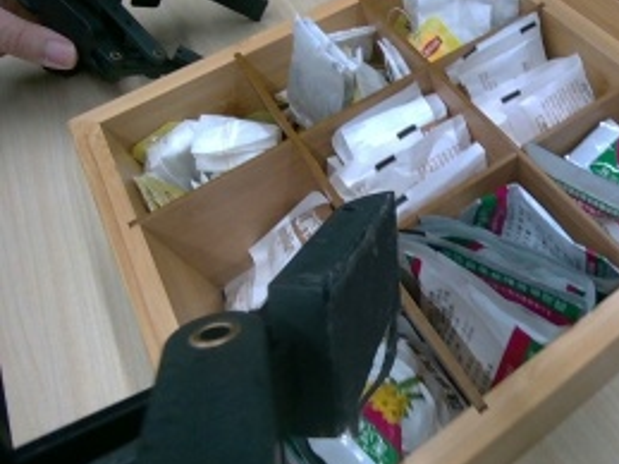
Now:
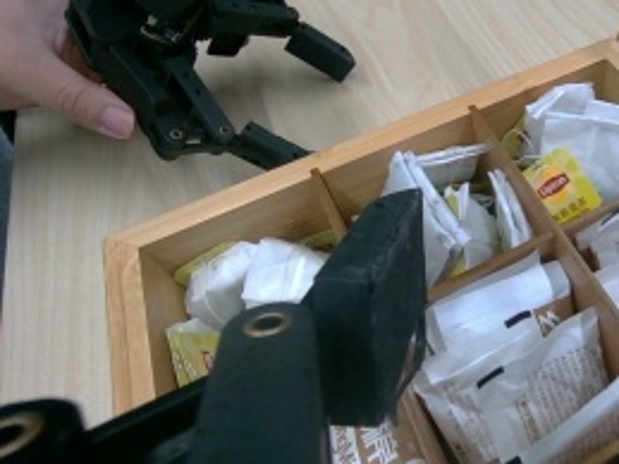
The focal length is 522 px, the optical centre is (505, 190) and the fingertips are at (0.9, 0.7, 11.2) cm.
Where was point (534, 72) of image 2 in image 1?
out of view
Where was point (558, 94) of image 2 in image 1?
out of view
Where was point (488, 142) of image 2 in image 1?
[377, 23]
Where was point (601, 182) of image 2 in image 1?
[467, 39]
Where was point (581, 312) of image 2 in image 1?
[453, 117]
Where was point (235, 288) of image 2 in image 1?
[185, 154]
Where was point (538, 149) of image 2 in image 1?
[416, 22]
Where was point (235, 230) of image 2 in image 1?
[178, 110]
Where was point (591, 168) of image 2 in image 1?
[459, 31]
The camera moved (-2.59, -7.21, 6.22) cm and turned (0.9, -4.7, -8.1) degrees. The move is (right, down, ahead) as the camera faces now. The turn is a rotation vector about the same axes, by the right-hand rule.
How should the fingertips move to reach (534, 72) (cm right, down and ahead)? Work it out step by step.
In image 1: out of view, so can't triangulate
Depth ≈ 23.5 cm
Right of the camera = (x - centre x) × depth / focal length = (534 - 505) × 23.5 / 522 = 1.3 cm
Down from the camera = (y - centre y) × depth / focal length = (72 - 190) × 23.5 / 522 = -5.3 cm
From the fingertips = (right, down, depth) - fingertips = (1.3, -5.3, 23.5) - (0.9, 0.7, 11.2) = (0.4, -6.0, 12.3) cm
Would closing now pinch that exact spot? no
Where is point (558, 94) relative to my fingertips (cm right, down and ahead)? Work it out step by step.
In image 1: out of view, so can't triangulate
Depth ≈ 22.4 cm
Right of the camera = (x - centre x) × depth / focal length = (558 - 505) × 22.4 / 522 = 2.3 cm
Down from the camera = (y - centre y) × depth / focal length = (94 - 190) × 22.4 / 522 = -4.1 cm
From the fingertips = (right, down, depth) - fingertips = (2.3, -4.1, 22.4) - (0.9, 0.7, 11.2) = (1.4, -4.8, 11.2) cm
Would closing now pinch that exact spot? no
